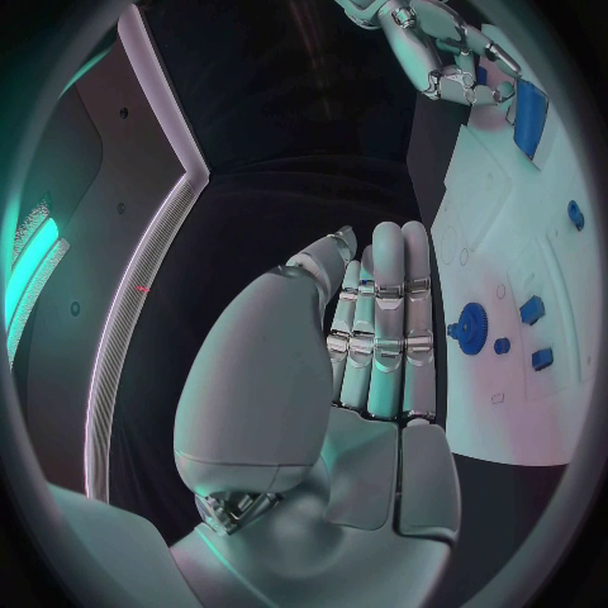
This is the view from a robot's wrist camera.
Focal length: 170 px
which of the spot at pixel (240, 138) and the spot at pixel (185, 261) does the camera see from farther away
The spot at pixel (240, 138).

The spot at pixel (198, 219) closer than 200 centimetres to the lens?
Yes.

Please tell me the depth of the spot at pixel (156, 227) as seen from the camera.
100.9 centimetres.

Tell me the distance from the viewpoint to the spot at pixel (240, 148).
121.8 centimetres.

